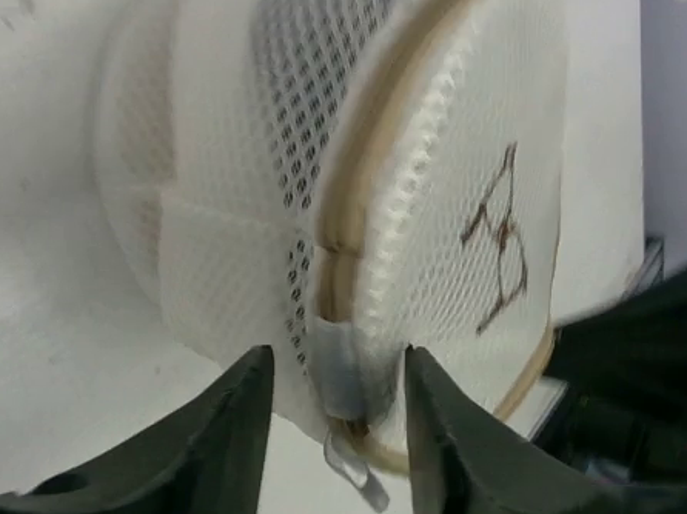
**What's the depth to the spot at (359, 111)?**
4.8 inches

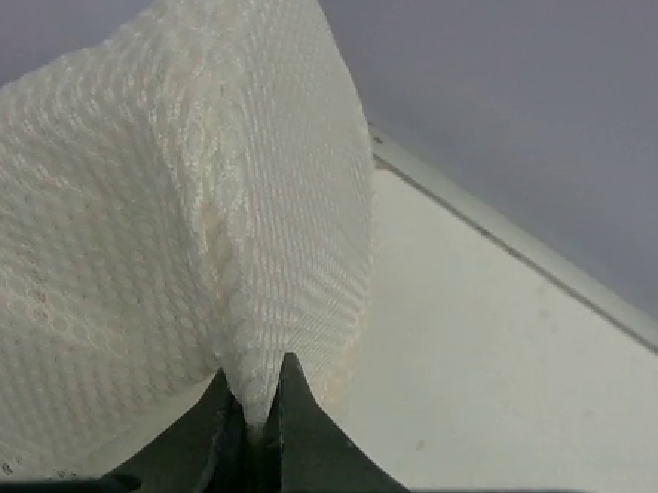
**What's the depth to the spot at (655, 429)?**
16.1 inches

